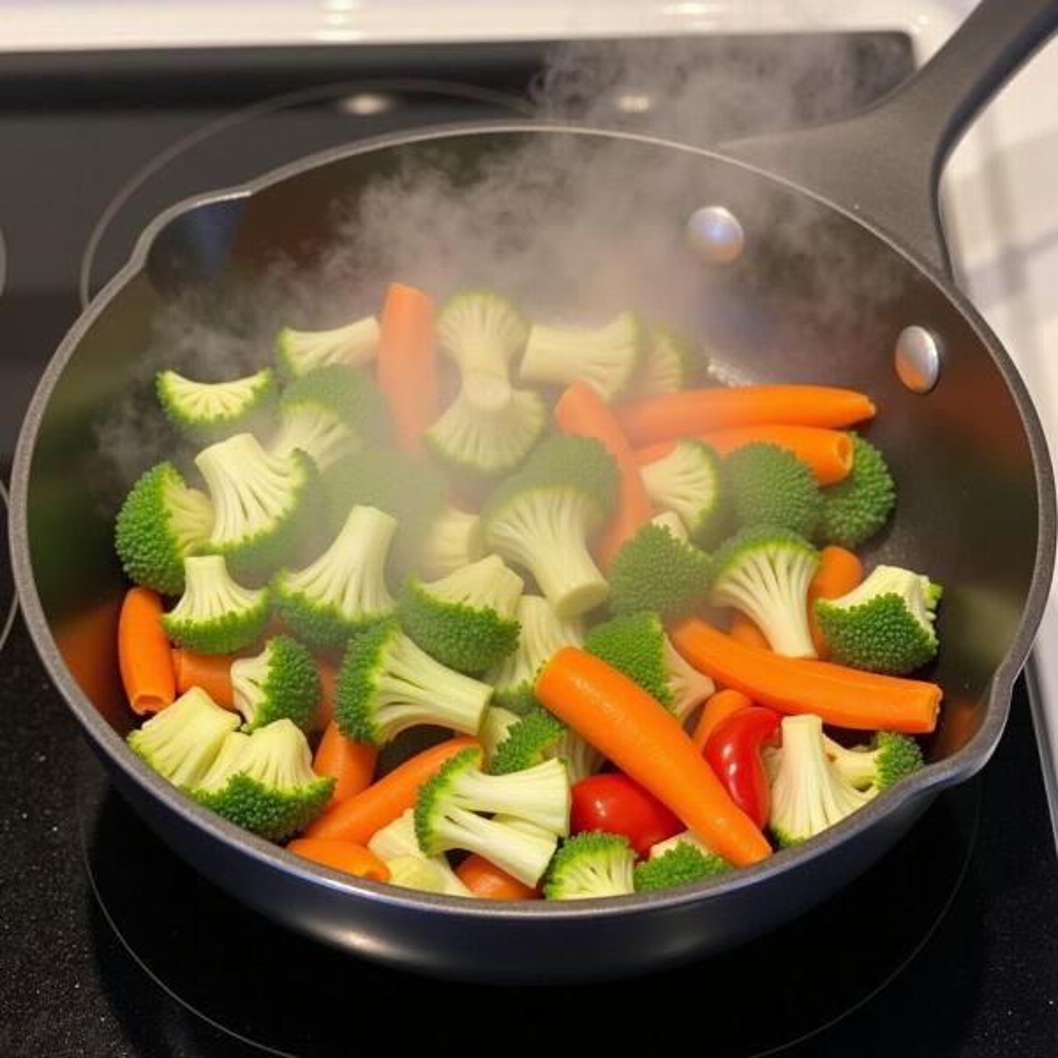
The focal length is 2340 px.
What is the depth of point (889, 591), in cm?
62.3
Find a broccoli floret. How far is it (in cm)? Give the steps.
Pixel: (556, 519)
Opposite edges: (556, 612), (559, 436)
Span in the image = sqrt((559 - 556)^2 + (612 - 436)^2) = 176 px
Real span ≈ 4.7 cm
Depth = focal length * real span / span in the image = 2340 * 4.7 / 176 = 62.5 cm
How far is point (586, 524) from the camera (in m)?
0.637
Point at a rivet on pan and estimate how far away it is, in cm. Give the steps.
Pixel: (917, 358)
Opposite edges: (916, 325), (921, 392)
Span in the image = sqrt((921 - 916)^2 + (392 - 325)^2) = 67 px
Real span ≈ 1.9 cm
Depth = focal length * real span / span in the image = 2340 * 1.9 / 67 = 66.4 cm
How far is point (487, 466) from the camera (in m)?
0.648
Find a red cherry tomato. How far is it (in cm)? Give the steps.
Pixel: (621, 812)
Opposite edges: (573, 794), (681, 831)
Span in the image = sqrt((681 - 573)^2 + (831 - 794)^2) = 114 px
Real span ≈ 2.9 cm
Depth = focal length * real span / span in the image = 2340 * 2.9 / 114 = 59.5 cm
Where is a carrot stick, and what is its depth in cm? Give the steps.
Pixel: (810, 685)
Opposite edges: (672, 642), (933, 720)
Span in the image = sqrt((933 - 672)^2 + (720 - 642)^2) = 272 px
Real span ≈ 7.1 cm
Depth = focal length * real span / span in the image = 2340 * 7.1 / 272 = 61.1 cm
